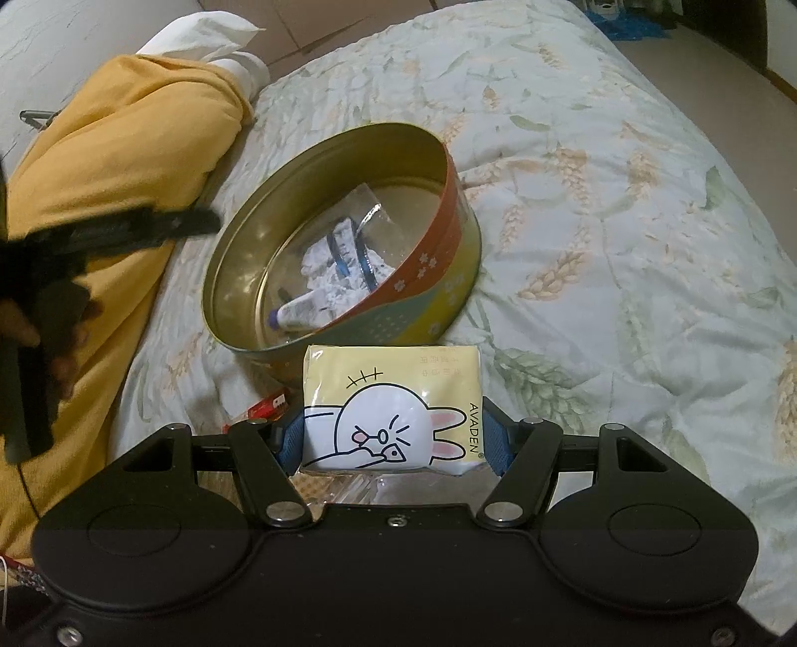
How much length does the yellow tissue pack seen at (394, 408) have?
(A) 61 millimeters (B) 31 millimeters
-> (A) 61 millimeters
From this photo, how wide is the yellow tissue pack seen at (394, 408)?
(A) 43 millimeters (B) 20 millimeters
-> (A) 43 millimeters
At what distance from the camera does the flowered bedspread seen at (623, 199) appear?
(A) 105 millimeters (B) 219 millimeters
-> (B) 219 millimeters
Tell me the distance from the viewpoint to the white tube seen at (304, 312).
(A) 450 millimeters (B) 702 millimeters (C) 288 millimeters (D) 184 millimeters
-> (C) 288 millimeters
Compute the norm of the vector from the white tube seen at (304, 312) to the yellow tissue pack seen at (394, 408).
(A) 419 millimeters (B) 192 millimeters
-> (B) 192 millimeters
